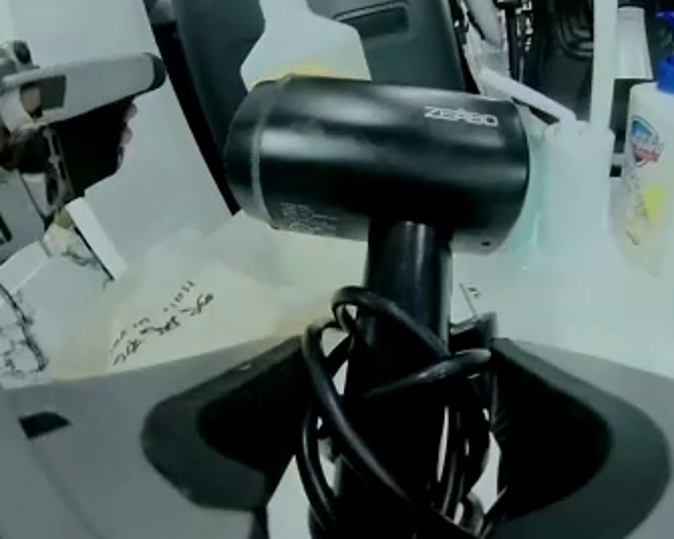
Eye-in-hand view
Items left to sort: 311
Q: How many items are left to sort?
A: There are 311 items left to sort.
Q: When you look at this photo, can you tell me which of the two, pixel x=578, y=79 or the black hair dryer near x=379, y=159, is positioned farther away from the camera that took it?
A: pixel x=578, y=79
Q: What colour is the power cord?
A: The power cord is black.
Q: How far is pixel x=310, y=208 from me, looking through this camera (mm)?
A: 111 mm
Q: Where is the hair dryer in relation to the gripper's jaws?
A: The hair dryer's handle is between the two jaws of the gripper.
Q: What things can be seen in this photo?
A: There is a hair dryer with its cord, some plastic bottles, a bag with handwriting on it, and the gripper's jaws.
